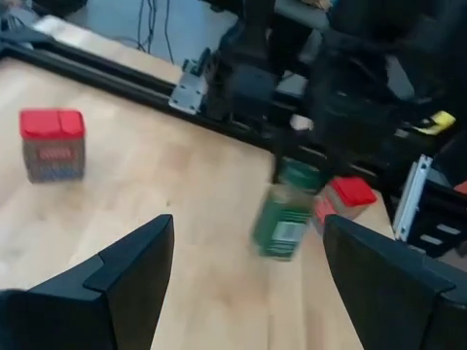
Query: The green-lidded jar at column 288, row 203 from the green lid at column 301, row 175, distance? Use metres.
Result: Approximately 0.031 metres.
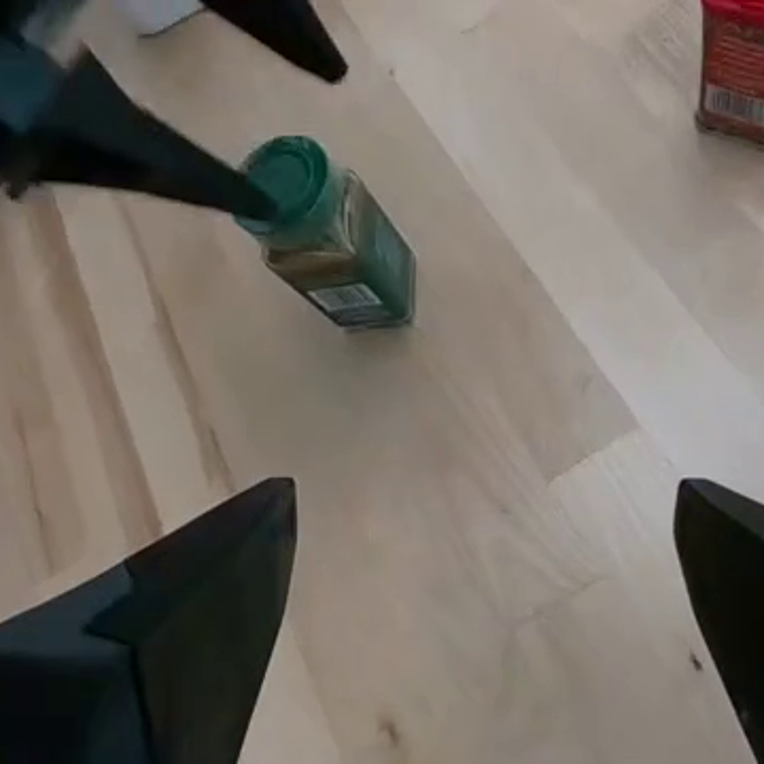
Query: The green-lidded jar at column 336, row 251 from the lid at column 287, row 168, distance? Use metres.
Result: Approximately 0.037 metres.
